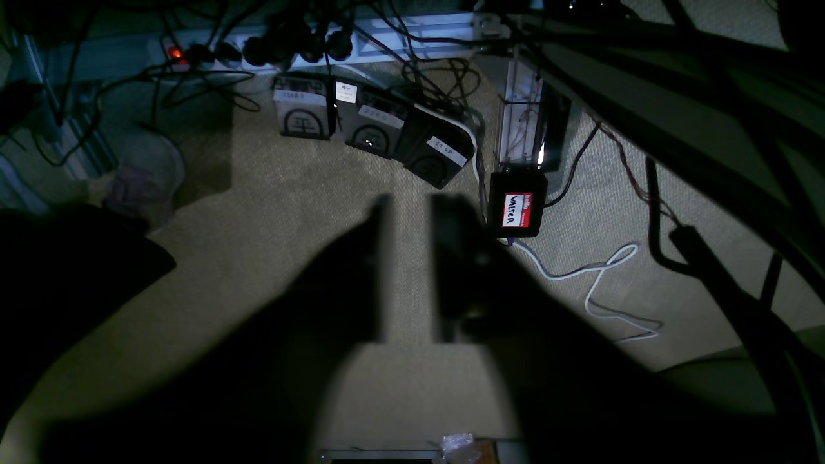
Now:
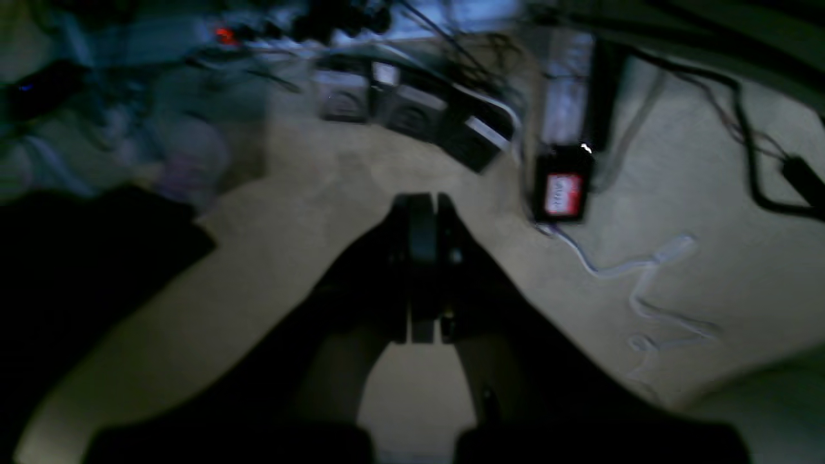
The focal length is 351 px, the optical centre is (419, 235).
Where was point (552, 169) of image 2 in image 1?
[507, 188]
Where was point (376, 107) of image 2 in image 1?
[337, 125]
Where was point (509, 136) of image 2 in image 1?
[467, 154]
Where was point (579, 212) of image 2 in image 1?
[533, 225]
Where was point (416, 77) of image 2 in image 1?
[376, 97]
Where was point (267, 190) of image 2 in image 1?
[227, 202]
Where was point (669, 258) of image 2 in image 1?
[619, 264]
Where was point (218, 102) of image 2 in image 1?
[173, 116]
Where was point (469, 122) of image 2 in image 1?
[429, 141]
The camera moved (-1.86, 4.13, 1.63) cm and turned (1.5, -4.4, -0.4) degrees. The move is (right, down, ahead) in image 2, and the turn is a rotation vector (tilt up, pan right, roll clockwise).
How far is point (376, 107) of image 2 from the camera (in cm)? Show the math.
In image 1: (337, 125)
Lens distortion: small
Corrected for the turn = (337, 125) rotated by (-1.5, 4.4, 0.4) degrees = (366, 136)
Shift in y = 136 − 107 = 29 px
Pixels from centre = 136 − 235 = -99 px
Depth = (focal length × move down − pixels from centre × move ahead) / shift = (351 × 4.13 − (-99) × 1.63) / 29 = (1449.63 − (-161.37)) / 29 = 1611 / 29 = 55.6 cm
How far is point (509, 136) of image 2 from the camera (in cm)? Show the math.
In image 1: (467, 154)
Lens distortion: small
Corrected for the turn = (467, 154) rotated by (-1.5, 4.4, 0.4) degrees = (495, 163)
Shift in y = 163 − 136 = 27 px
Pixels from centre = 163 − 235 = -72 px
Depth = (focal length × move down − pixels from centre × move ahead) / shift = (351 × 4.13 − (-72) × 1.63) / 27 = (1449.63 − (-117.36)) / 27 = 1566.99 / 27 = 58.0 cm
